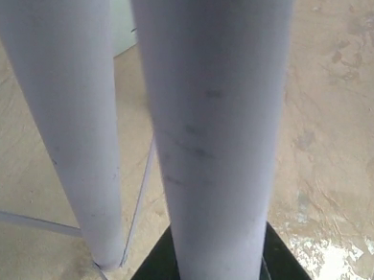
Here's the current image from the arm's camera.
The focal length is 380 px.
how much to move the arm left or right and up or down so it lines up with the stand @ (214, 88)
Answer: Left 0.001 m; up 0.056 m.
